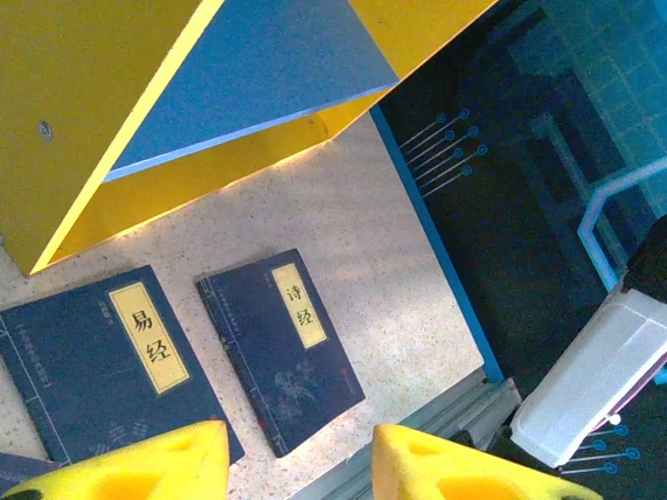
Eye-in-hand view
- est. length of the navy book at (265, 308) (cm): 18
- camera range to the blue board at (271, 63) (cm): 41
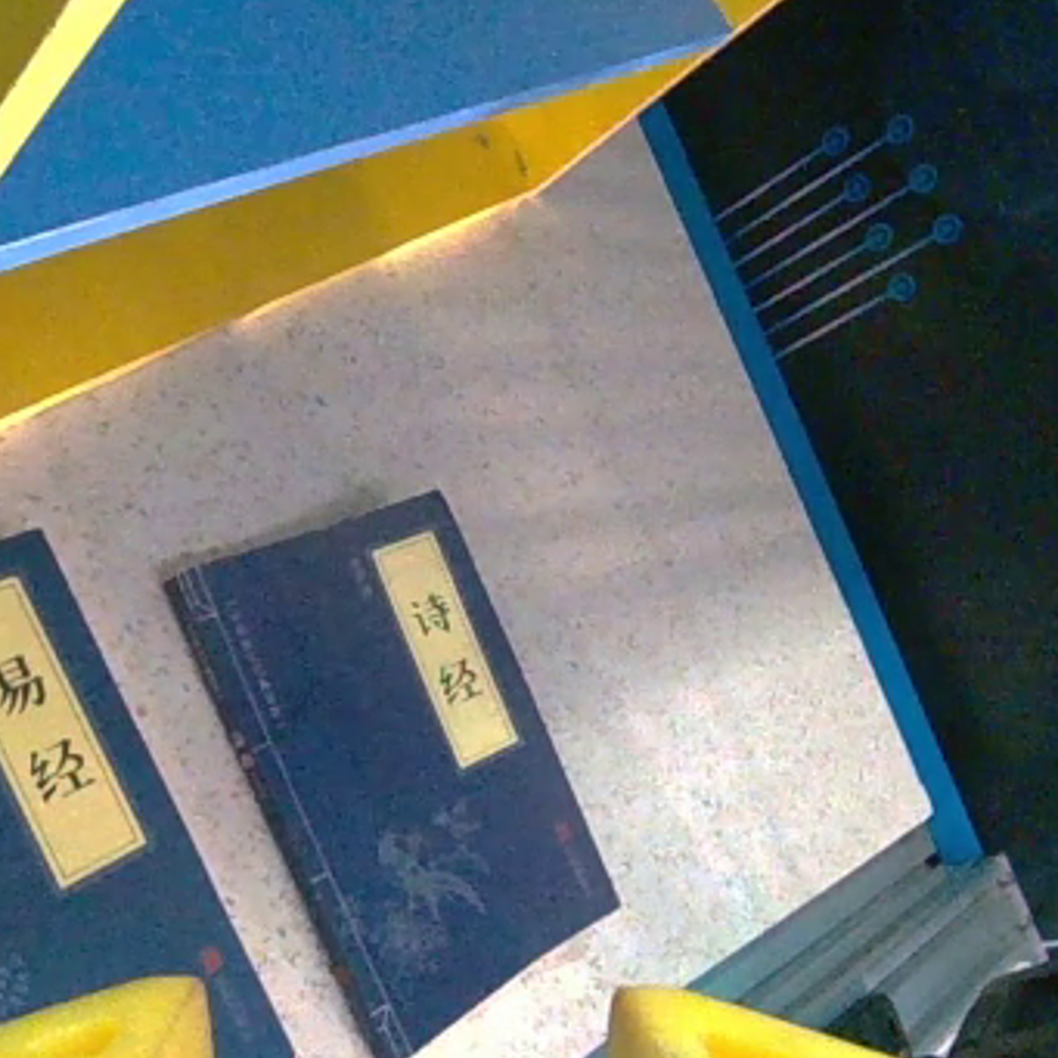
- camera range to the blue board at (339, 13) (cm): 36
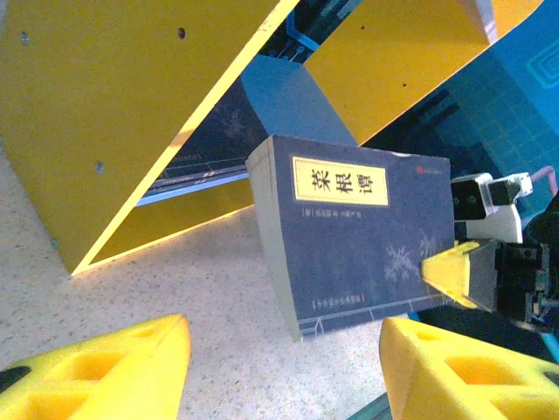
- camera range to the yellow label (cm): 24
